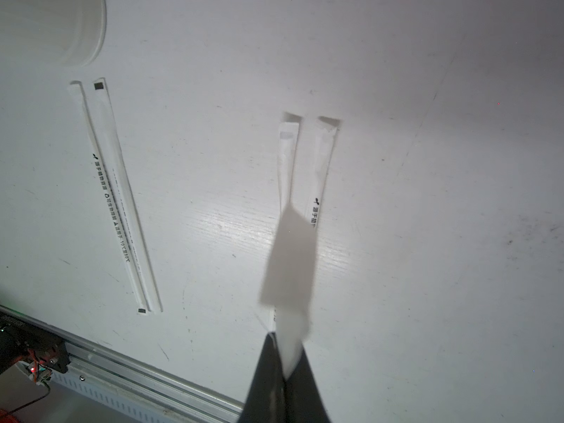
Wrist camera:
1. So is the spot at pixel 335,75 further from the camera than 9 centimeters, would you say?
yep
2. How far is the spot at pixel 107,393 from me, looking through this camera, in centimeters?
38.5 centimeters
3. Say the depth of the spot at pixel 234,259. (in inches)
9.1 inches
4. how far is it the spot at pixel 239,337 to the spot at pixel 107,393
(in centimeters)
30.3 centimeters
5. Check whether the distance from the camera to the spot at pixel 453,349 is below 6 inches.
nope
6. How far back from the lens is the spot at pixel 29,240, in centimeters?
30.5 centimeters
